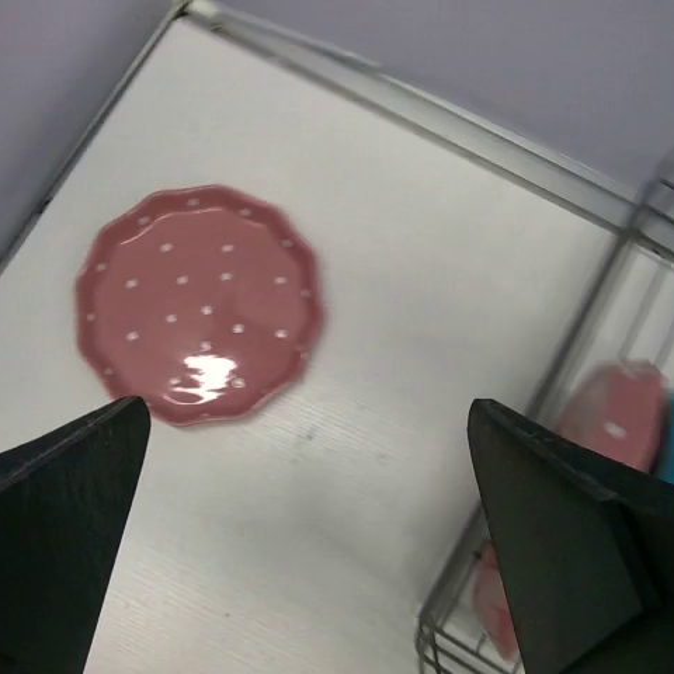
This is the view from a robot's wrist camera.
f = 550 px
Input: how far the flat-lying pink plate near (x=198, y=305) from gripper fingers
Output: 31.6 centimeters
